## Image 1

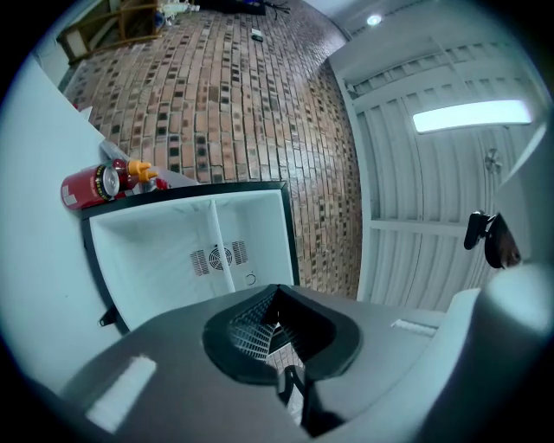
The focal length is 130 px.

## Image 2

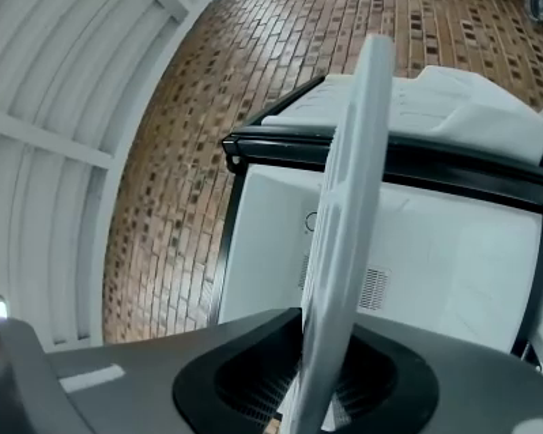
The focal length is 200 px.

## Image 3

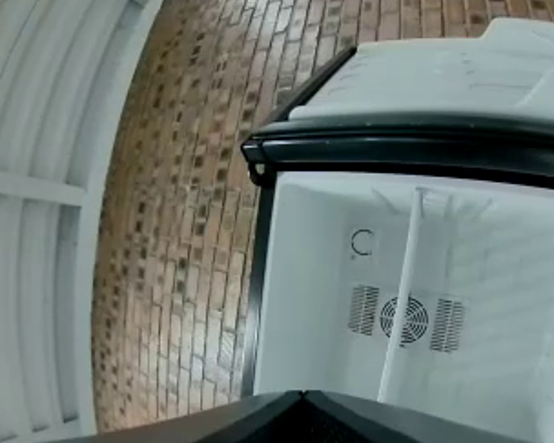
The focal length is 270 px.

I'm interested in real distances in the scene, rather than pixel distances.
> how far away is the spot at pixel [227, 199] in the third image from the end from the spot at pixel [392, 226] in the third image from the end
169 cm
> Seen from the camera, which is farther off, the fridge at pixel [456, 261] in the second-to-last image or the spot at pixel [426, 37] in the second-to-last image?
The spot at pixel [426, 37] in the second-to-last image
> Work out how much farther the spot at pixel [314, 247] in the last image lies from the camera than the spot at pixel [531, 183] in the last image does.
19 cm
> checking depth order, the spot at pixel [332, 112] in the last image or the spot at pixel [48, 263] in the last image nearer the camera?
The spot at pixel [332, 112] in the last image
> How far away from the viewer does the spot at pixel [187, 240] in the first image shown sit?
36 cm
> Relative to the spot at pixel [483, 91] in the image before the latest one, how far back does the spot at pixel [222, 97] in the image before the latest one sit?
66 cm
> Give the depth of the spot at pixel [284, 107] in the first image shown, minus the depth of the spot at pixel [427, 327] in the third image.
31 cm
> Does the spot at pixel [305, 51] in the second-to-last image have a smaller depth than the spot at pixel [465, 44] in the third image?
No
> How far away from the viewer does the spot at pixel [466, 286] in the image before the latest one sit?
26 cm
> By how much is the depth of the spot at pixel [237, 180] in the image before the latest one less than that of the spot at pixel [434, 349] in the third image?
6 cm
